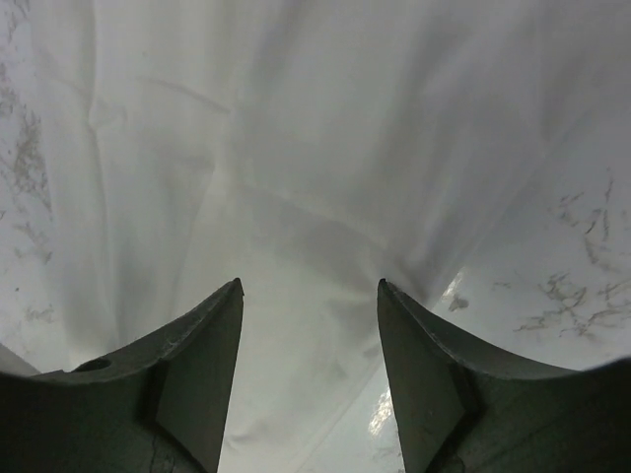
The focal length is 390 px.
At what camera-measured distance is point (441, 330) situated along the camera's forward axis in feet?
0.312

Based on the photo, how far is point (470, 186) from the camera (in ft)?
0.443

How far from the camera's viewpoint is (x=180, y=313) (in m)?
0.224

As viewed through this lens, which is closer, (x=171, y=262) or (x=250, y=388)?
(x=171, y=262)

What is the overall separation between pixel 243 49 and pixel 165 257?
0.384 feet

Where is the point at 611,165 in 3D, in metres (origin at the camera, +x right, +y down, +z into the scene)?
(0.092, -0.022, 0.118)

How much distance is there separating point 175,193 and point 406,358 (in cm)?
13.3

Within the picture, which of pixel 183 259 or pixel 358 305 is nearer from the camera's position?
pixel 358 305

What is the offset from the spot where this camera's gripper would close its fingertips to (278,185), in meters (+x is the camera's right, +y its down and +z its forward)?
(-0.013, -0.042, 0.013)

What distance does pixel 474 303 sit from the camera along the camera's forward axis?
0.510ft

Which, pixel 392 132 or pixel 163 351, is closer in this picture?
pixel 163 351

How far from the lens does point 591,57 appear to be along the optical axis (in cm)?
10.8

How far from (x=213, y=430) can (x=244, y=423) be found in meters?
0.165

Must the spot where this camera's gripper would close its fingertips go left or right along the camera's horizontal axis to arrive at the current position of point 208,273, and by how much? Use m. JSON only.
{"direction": "left", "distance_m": 0.053}

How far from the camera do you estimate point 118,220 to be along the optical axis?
20.7 centimetres

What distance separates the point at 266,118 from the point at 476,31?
0.078 m

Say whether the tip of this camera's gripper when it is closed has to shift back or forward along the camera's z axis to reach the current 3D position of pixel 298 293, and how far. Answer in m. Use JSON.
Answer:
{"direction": "forward", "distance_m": 0.036}

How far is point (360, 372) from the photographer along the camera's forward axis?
0.635 feet

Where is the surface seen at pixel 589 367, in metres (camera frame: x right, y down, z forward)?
(0.109, 0.051, 0.151)

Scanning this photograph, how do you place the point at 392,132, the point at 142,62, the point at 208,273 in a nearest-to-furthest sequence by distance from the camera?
1. the point at 392,132
2. the point at 142,62
3. the point at 208,273

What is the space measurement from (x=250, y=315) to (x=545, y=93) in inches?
6.32

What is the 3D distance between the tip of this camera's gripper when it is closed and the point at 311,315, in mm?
43

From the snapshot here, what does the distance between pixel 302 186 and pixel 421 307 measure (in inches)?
2.79

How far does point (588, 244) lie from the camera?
13.1 centimetres

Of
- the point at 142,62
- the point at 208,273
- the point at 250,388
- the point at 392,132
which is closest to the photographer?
the point at 392,132

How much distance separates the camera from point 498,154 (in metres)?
0.128

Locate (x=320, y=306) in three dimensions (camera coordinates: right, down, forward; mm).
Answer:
(3, 33, 183)
